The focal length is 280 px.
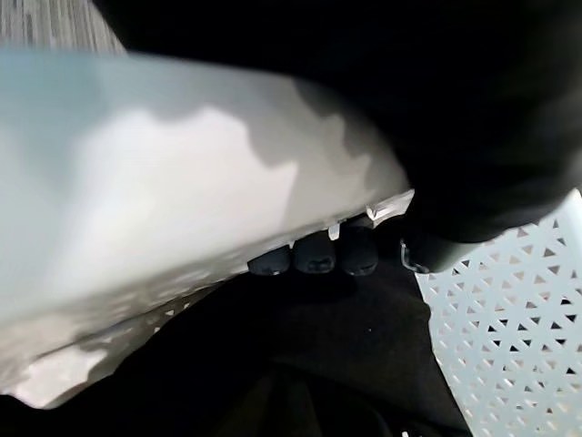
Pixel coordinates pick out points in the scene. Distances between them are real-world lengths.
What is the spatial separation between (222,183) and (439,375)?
0.134 metres

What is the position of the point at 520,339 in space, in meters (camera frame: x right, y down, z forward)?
(0.153, 0.071, 0.195)

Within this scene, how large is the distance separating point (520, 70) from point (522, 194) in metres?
0.028

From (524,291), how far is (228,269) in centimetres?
19.3

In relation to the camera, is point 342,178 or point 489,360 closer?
point 342,178

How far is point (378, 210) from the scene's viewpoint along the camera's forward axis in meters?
0.100

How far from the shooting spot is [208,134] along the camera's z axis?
54 millimetres

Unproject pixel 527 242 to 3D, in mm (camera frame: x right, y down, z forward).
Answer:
(142, 5, 176)

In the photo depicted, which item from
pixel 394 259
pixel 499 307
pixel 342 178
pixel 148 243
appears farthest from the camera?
pixel 499 307

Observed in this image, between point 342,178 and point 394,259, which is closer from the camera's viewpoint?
point 342,178

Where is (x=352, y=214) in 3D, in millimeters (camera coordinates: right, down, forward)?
(16, -6, 84)

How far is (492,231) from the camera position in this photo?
77 millimetres

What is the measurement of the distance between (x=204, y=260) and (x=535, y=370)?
0.240m

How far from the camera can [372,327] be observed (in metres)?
0.124

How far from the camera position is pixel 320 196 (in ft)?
0.233

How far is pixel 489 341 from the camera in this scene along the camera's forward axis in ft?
0.689

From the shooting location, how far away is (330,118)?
6.6cm

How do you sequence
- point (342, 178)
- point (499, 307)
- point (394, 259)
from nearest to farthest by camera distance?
point (342, 178)
point (394, 259)
point (499, 307)

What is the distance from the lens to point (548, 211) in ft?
0.218

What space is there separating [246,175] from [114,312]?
0.181 ft

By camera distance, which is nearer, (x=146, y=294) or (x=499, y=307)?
(x=146, y=294)

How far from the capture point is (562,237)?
0.161 meters

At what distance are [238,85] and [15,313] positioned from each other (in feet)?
0.176
